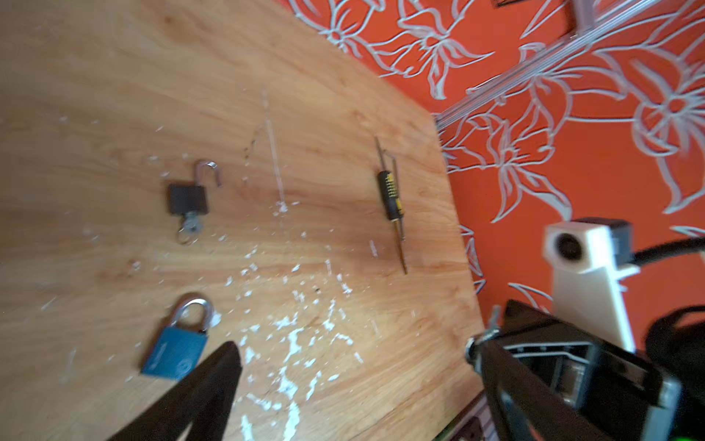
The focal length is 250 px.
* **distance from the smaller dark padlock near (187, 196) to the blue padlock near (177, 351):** 0.133 meters
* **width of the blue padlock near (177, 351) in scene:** 0.037 meters
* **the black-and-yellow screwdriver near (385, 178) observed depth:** 0.479 meters
